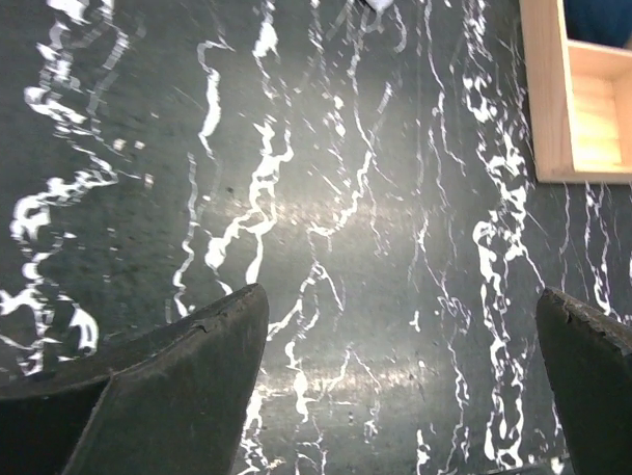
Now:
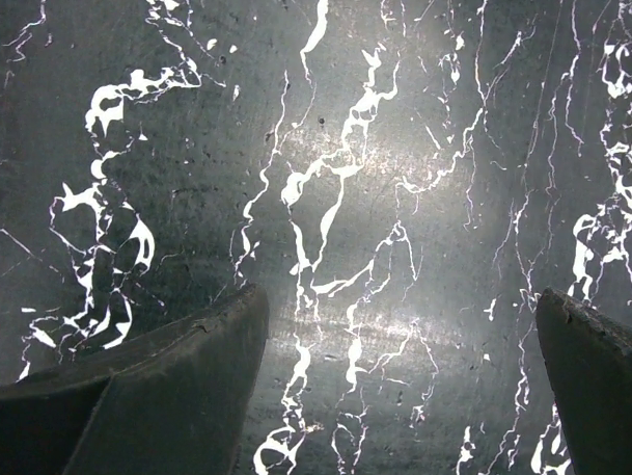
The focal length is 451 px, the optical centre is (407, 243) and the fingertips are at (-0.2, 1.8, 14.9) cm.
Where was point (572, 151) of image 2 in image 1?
[456, 172]
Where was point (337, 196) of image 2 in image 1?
[257, 252]
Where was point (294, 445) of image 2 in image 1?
out of view
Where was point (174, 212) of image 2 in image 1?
[110, 295]
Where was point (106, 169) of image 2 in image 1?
[41, 270]
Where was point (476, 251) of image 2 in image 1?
[391, 273]
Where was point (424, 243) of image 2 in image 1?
[343, 276]
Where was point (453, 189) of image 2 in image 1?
[359, 224]
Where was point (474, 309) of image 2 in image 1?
[401, 324]
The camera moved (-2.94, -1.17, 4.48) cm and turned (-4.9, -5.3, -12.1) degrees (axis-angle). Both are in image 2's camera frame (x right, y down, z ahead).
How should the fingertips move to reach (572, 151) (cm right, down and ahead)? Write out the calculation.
Match in image 1: (456, 172)
Lens distortion: small
With the camera's turn undone = (456, 172) rotated by (4.9, 5.3, 12.1) degrees = (518, 147)
Parallax in x = 518 - 572 = -54 px
Pixels from centre = 518 - 407 = 111 px
Depth = (focal length × move right - pixels from centre × move ahead) / parallax = (451 × (-2.94) - 111 × 4.48) / (-54) = (-1325.94 - 497.28) / (-54) = -1823.22 / (-54) = 33.8 cm
Right of the camera = (x - centre x) × depth / focal length = (572 - 407) × 33.8 / 451 = 12.4 cm
Down from the camera = (y - centre y) × depth / focal length = (151 - 243) × 33.8 / 451 = -6.9 cm
From the fingertips = (right, down, depth) - fingertips = (12.4, -6.9, 33.8) - (-0.2, 1.8, 14.9) = (12.6, -8.7, 18.9) cm
Would closing now pinch that exact spot? no
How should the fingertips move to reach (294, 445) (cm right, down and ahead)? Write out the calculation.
Match in image 1: out of view, so can't triangulate
Depth by eye ≈ 28.6 cm
Right of the camera ≈ -7.3 cm
Down from the camera ≈ 12.9 cm
From the fingertips = (right, down, depth) - fingertips = (-7.3, 12.9, 28.6) - (-0.2, 1.8, 14.9) = (-7.1, 11.1, 13.7) cm
Would closing now pinch that exact spot? no
